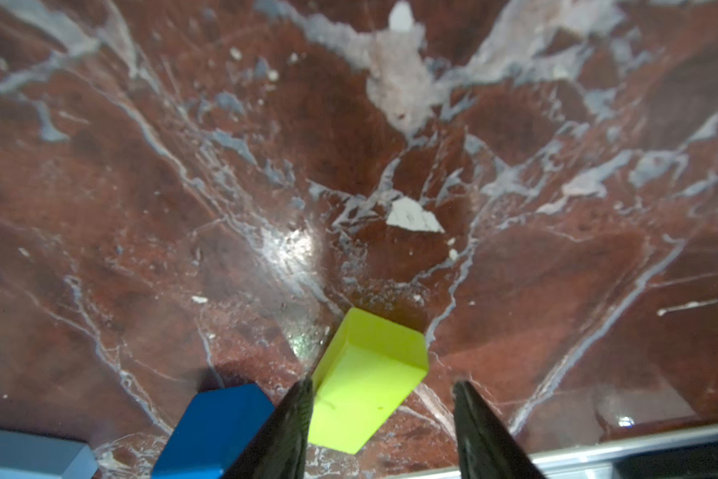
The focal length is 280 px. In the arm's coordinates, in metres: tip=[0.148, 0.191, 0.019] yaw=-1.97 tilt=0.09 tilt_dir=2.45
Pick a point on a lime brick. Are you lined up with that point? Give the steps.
Lime brick: pixel (370, 379)
Where the gripper would land: (384, 390)
Offset right in the picture ≈ -0.005 m
Offset up in the picture ≈ 0.007 m
Picture right, in the arm's axes = (cos(yaw), sin(yaw)) = (cos(-1.97), sin(-1.97)) = (-0.389, -0.921)
Picture up, in the arm's axes = (-sin(yaw), cos(yaw)) = (0.921, -0.389)
Move = offset right · picture right + offset up · picture up = -0.005 · (-0.389, -0.921) + 0.007 · (0.921, -0.389) = (0.008, 0.002) m
Target = tip + move = (0.148, 0.191) + (0.008, 0.002) = (0.156, 0.193) m
Length of the move = √(0.008² + 0.002²) = 0.008 m
Lined up (within 0.02 m)? 0.008 < 0.02, so yes
